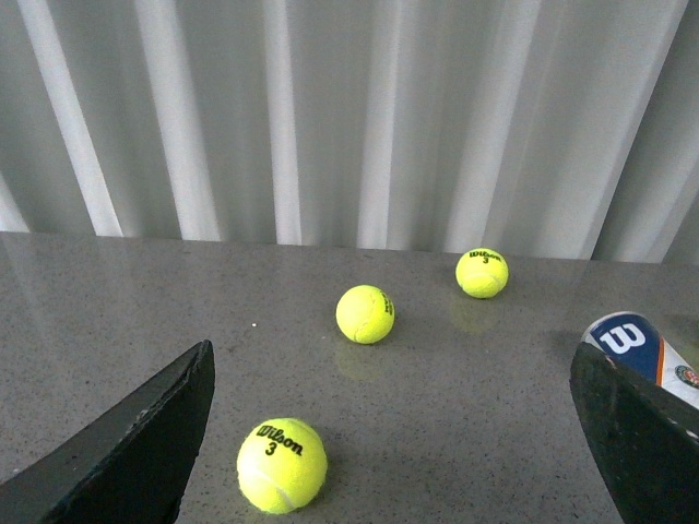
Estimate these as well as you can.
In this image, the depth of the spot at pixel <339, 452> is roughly 39 cm.
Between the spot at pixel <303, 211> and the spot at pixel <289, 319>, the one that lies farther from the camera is the spot at pixel <303, 211>.
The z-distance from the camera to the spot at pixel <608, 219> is 71 cm.
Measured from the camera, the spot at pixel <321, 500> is 35 cm away.
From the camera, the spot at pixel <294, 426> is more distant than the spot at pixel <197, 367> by 25 cm.
